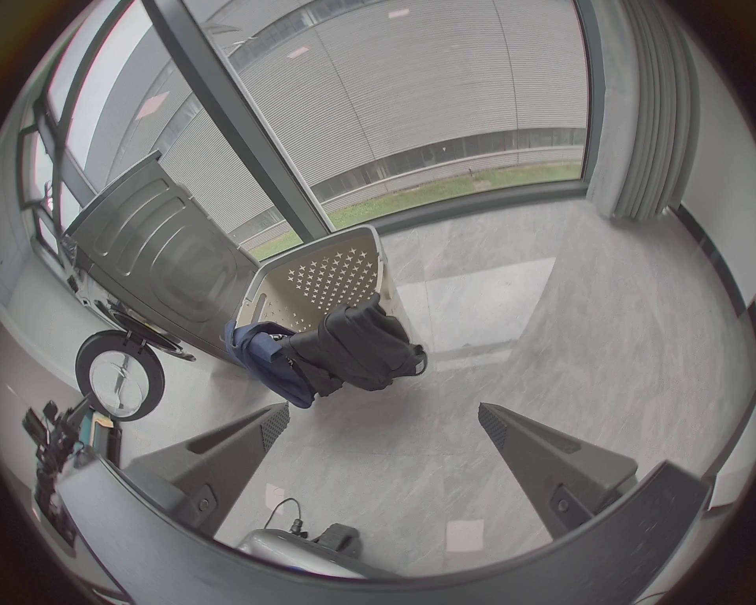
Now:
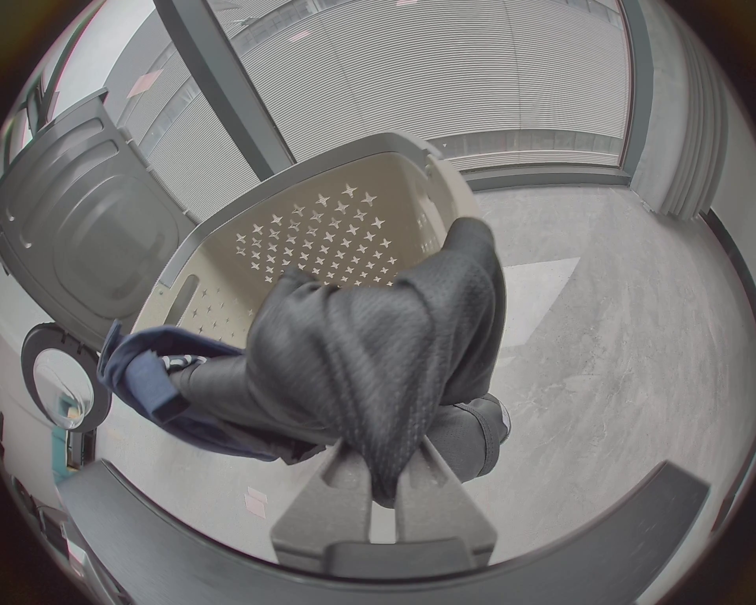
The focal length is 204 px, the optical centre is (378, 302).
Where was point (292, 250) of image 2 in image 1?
[321, 278]
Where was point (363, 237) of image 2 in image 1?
[361, 272]
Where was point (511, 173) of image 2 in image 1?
[476, 202]
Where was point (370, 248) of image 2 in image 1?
[366, 277]
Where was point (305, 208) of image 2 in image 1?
[329, 258]
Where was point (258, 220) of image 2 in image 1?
[302, 263]
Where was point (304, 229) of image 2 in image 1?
[329, 268]
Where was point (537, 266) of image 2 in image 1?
[483, 278]
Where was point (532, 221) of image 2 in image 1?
[487, 242]
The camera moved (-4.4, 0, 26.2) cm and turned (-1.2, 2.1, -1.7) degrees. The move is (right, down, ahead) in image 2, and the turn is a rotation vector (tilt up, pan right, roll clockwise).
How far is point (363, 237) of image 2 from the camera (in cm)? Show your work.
In image 1: (361, 272)
Lens distortion: small
Without the rotation = (361, 272) rotated by (1.2, -2.1, 1.7) degrees = (354, 267)
Shift in y = 267 - 237 = 30 px
Pixels from centre = 267 - 302 = -35 px
Depth = (focal length × move down - pixels from centre × move ahead) / shift = (204 × 0 - (-35) × 26.2) / 30 = (0 - (-917)) / 30 = 917 / 30 = 30.6 cm
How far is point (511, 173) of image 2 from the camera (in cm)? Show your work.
In image 1: (476, 202)
Lens distortion: too large to triangulate
Depth by eye ≈ 59.7 cm
